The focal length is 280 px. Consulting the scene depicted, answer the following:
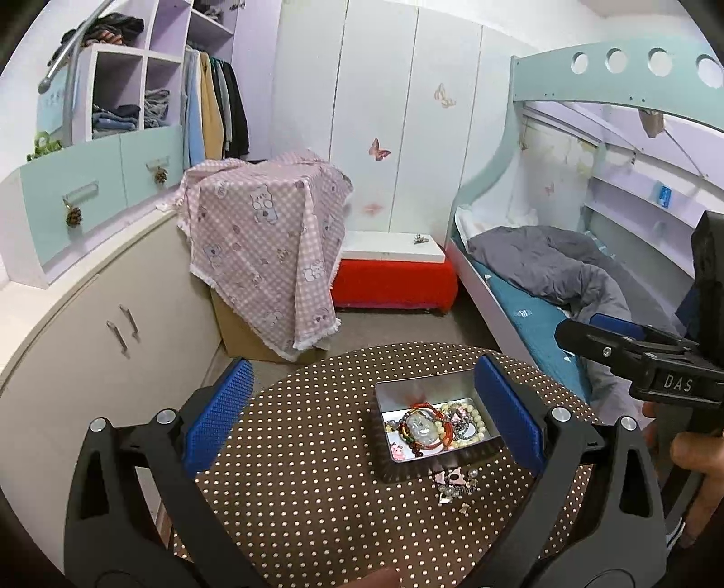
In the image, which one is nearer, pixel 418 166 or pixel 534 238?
pixel 534 238

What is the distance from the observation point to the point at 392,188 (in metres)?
1.56

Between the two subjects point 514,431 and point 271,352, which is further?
point 271,352

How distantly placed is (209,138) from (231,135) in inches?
9.11

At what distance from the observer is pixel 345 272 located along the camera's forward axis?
1421mm

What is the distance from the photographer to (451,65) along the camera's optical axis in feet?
3.86

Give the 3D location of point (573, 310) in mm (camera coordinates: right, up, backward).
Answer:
(927, -133, -977)

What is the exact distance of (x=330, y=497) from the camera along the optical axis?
213mm

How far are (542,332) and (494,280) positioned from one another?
37.2cm

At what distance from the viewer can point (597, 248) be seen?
1245 millimetres

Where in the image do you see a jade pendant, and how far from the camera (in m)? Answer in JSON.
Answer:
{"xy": [423, 428], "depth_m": 0.282}

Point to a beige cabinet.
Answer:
[104, 326]

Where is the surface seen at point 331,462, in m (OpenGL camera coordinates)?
(-0.034, -0.192, -0.248)

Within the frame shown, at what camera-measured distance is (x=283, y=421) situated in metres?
0.28

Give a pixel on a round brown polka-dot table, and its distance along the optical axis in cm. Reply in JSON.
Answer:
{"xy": [308, 489], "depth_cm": 21.8}

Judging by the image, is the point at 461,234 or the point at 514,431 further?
the point at 461,234

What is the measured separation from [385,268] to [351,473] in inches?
48.09

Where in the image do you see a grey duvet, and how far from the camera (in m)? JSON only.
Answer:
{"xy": [543, 267], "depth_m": 1.112}

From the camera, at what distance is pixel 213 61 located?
2.635 feet

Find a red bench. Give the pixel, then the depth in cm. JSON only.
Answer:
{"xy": [394, 276], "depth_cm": 145.0}

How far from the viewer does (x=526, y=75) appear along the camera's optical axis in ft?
3.38

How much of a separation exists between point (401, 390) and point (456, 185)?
1541 millimetres

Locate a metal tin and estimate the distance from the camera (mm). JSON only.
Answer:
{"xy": [398, 390], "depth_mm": 285}
